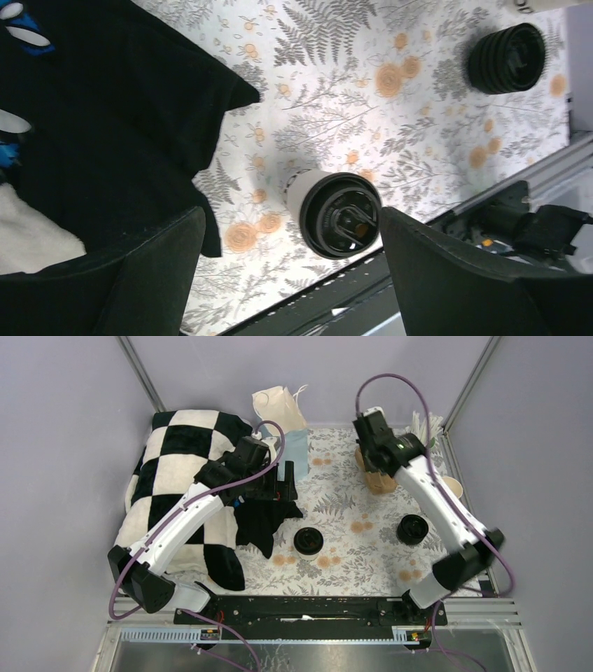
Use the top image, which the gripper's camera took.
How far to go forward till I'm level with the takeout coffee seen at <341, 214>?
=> roughly 0.071 meters
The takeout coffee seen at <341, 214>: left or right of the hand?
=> right
